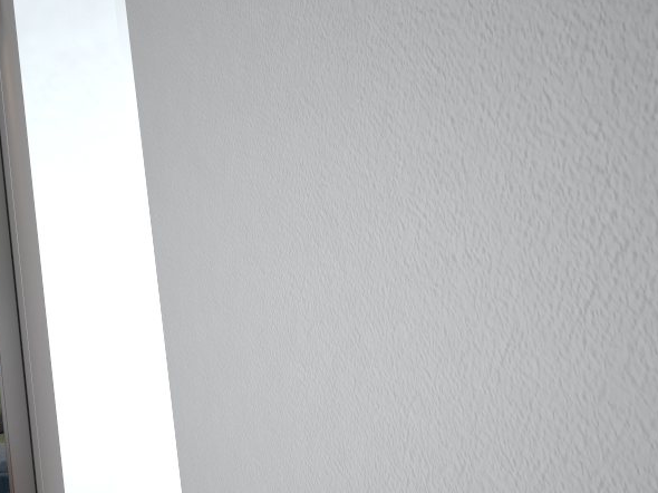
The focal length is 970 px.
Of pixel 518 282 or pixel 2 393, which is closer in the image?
pixel 518 282

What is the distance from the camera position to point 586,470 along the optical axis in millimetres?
207

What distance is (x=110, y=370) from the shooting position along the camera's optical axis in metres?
1.49

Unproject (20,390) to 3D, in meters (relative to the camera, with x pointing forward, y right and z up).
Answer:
(2.19, -0.69, -0.32)

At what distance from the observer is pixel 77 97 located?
1462 mm

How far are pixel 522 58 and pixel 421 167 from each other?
0.18 feet

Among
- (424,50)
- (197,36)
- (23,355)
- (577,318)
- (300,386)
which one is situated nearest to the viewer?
(577,318)

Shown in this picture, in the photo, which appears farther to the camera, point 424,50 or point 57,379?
point 57,379

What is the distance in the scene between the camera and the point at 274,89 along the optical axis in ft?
1.14

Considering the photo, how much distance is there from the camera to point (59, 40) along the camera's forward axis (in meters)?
1.45

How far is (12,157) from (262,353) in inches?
61.3

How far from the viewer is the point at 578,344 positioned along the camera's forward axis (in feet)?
0.66

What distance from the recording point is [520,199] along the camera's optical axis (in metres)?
0.21

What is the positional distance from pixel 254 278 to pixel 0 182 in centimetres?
190

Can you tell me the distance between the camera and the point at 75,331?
1473 millimetres

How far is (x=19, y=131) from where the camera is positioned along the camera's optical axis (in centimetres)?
159

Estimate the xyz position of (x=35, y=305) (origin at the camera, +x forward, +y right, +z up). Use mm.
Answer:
(1665, -504, -102)

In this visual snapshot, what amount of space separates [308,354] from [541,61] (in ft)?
0.60

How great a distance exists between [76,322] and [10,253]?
0.78 metres

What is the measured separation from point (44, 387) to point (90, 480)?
0.25 metres

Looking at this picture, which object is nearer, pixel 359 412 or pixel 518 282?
pixel 518 282

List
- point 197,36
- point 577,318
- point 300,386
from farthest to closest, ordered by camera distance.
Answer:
point 197,36 > point 300,386 > point 577,318

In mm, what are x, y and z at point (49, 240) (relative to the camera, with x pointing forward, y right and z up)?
(1454, -422, 7)
